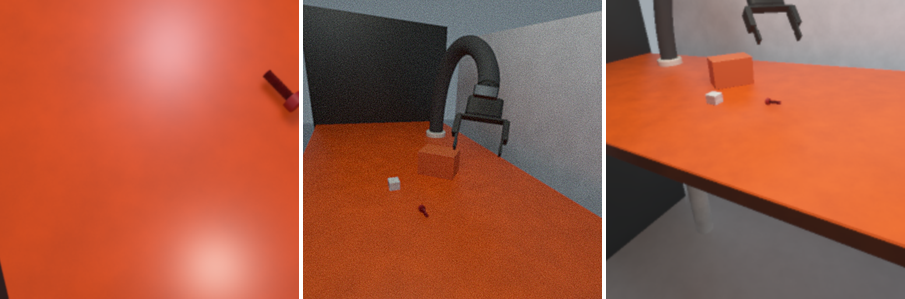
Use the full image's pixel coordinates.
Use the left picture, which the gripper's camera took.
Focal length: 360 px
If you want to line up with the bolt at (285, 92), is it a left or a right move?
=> right
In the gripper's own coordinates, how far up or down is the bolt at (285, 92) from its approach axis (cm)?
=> 1.7 up
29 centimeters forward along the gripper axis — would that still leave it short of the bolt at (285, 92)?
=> no
